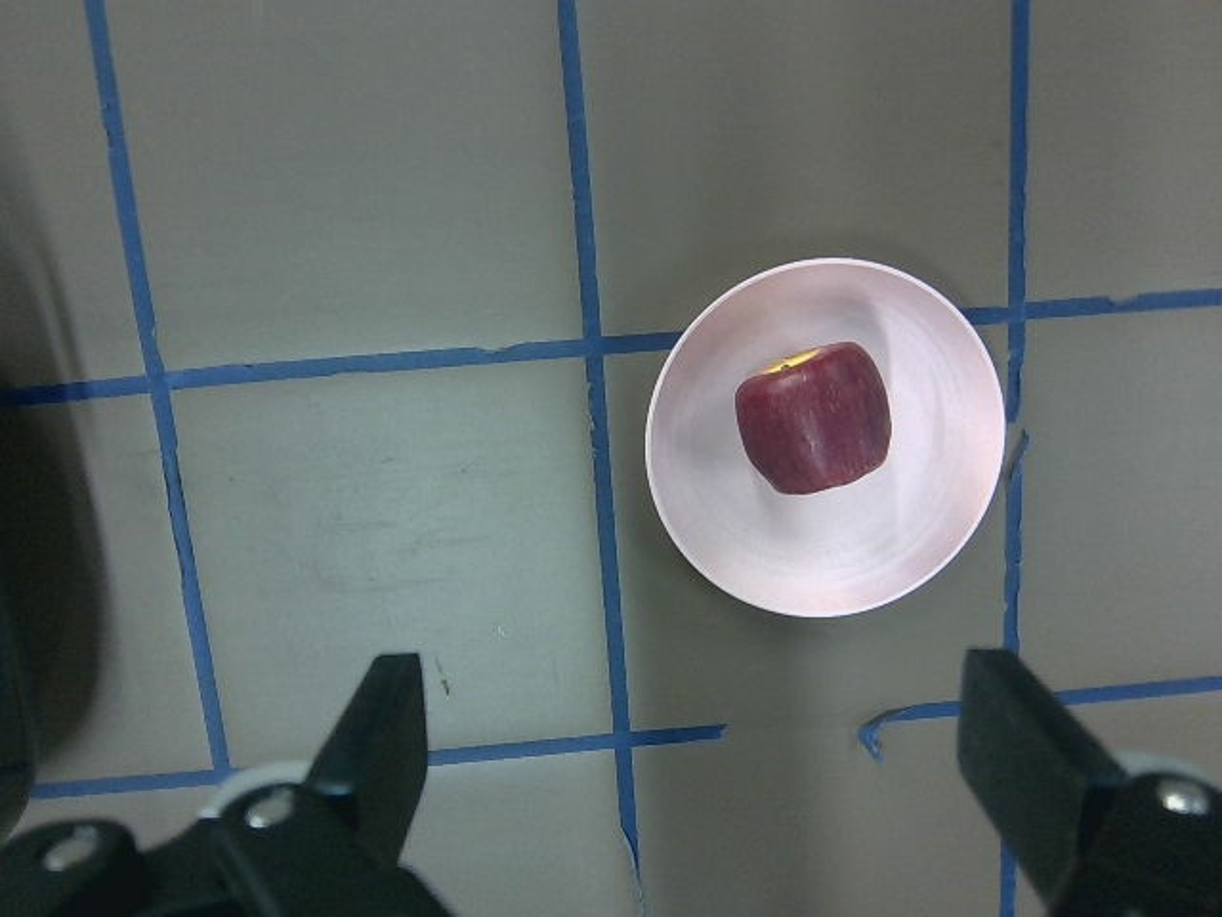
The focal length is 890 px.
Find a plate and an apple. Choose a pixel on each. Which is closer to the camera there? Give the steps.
Plate: pixel (846, 549), depth ≈ 51.9 cm
Apple: pixel (812, 411), depth ≈ 42.5 cm
Depths: 42.5 < 51.9
Answer: apple
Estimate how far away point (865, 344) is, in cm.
49.6
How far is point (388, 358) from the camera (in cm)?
49.1
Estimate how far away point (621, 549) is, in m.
0.52
